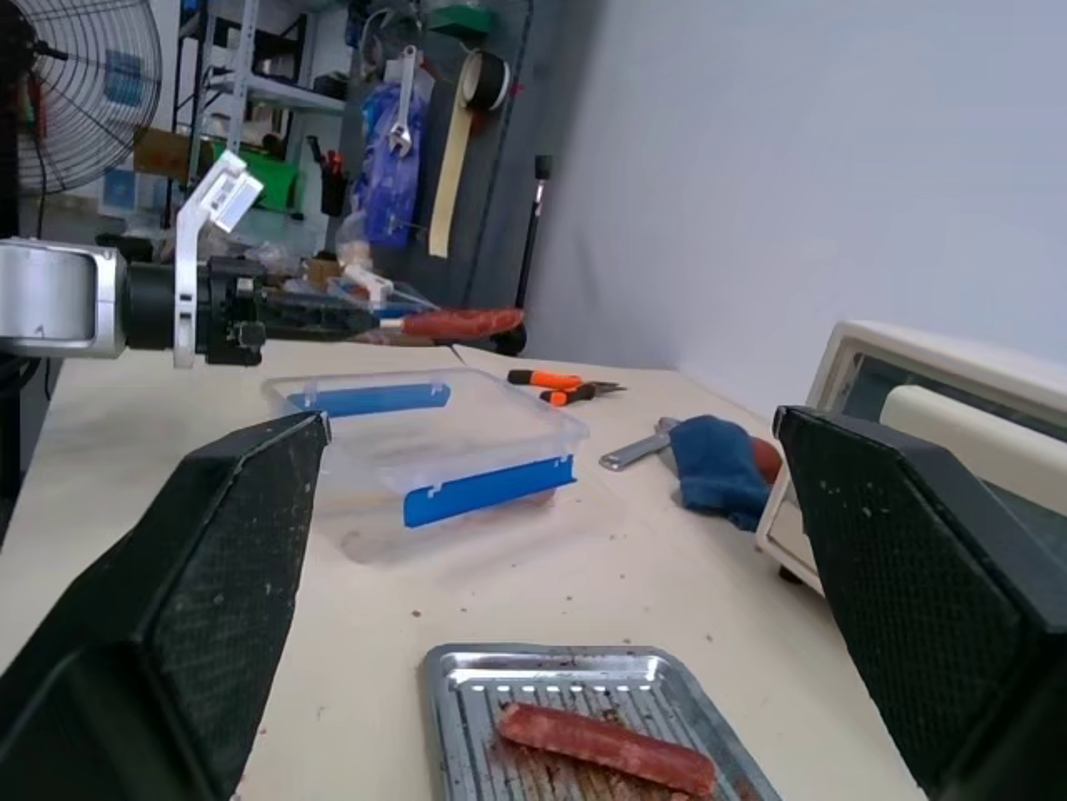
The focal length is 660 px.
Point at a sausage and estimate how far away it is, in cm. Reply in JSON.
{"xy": [621, 750], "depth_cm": 27.3}
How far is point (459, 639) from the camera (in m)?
0.339
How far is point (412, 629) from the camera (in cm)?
33.8
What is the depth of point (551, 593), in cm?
39.7
